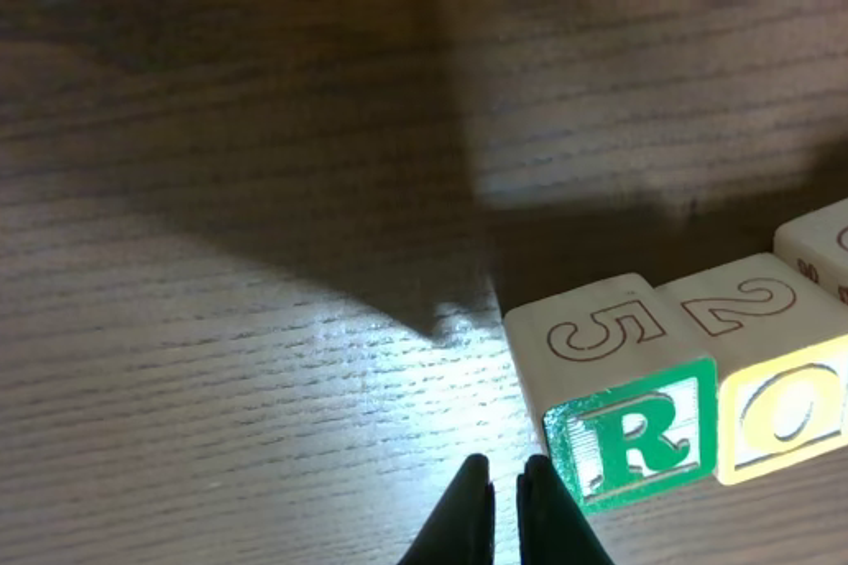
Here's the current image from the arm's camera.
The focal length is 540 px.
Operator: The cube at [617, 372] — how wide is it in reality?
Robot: Approximately 2.9 cm.
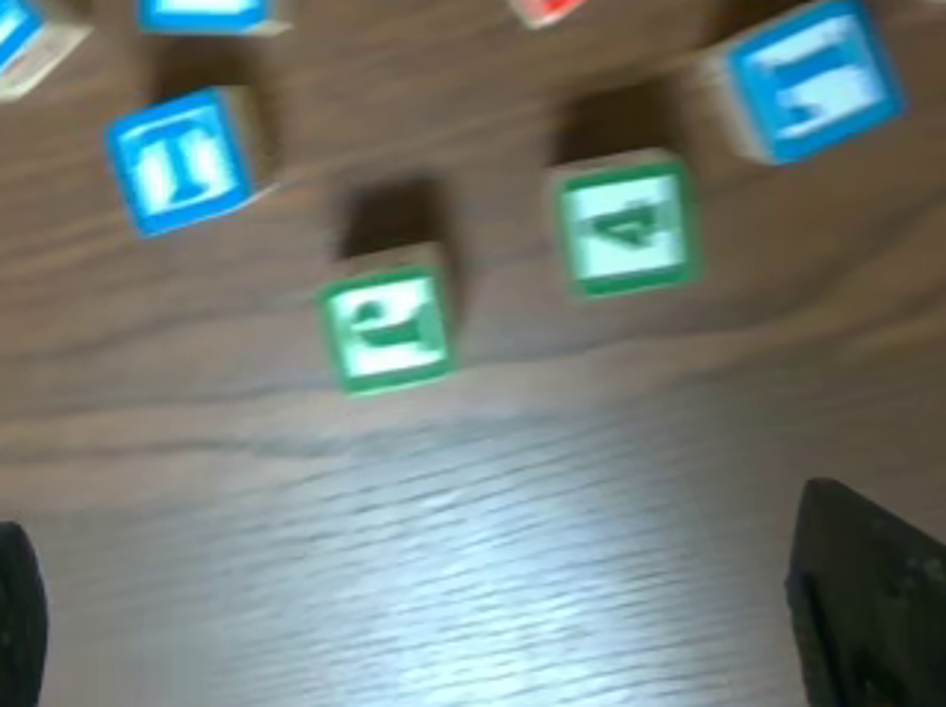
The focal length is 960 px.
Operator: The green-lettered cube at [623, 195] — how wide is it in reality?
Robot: Approximately 3.2 cm.
